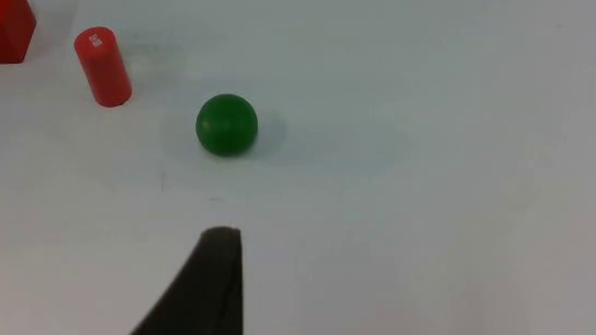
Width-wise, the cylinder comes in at 3 centimetres.
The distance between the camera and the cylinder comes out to 48 centimetres.
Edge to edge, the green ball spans 4 centimetres.
